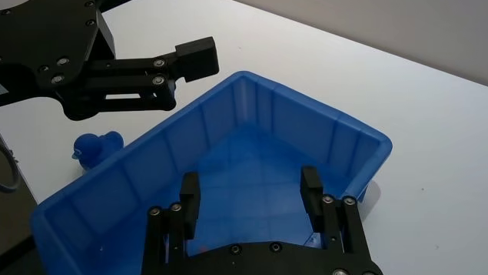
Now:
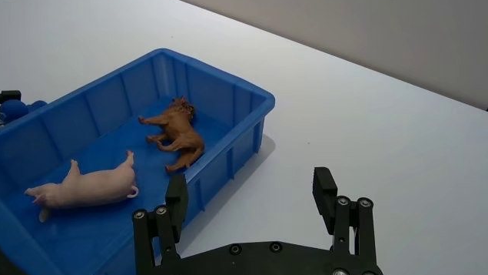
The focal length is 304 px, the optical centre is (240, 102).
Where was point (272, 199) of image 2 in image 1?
[390, 270]
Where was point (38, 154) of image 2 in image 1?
[117, 199]
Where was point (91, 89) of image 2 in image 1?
[171, 125]
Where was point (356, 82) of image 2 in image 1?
[473, 104]
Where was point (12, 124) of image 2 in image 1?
[93, 171]
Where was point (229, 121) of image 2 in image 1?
[323, 158]
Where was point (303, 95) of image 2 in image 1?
[406, 123]
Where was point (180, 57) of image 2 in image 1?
[265, 83]
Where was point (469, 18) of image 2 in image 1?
out of view
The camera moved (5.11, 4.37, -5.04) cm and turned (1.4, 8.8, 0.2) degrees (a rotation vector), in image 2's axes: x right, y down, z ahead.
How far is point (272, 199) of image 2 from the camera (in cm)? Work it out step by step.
Match in image 1: (390, 270)
Lens distortion: small
With the camera's turn undone = (390, 270) rotated by (-1.4, -8.8, -0.2) degrees = (338, 269)
Shift in y = 269 - 199 = 70 px
Pixels from centre = 269 - 102 = 167 px
Depth = (focal length · move down - pixels from centre · move ahead) / shift = (304 · 4.37 - 167 · (-5.04)) / 70 = (1328.48 - (-841.68)) / 70 = 2170.16 / 70 = 31.0 cm
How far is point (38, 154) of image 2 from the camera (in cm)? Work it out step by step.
Match in image 1: (117, 199)
Lens distortion: small
With the camera's turn undone = (117, 199) rotated by (-1.4, -8.8, -0.2) degrees = (58, 216)
Shift in y = 216 - 154 = 62 px
Pixels from centre = 216 - 102 = 114 px
Depth = (focal length · move down - pixels from centre · move ahead) / shift = (304 · 4.37 - 114 · (-5.04)) / 62 = (1328.48 - (-574.56)) / 62 = 1903.04 / 62 = 30.7 cm
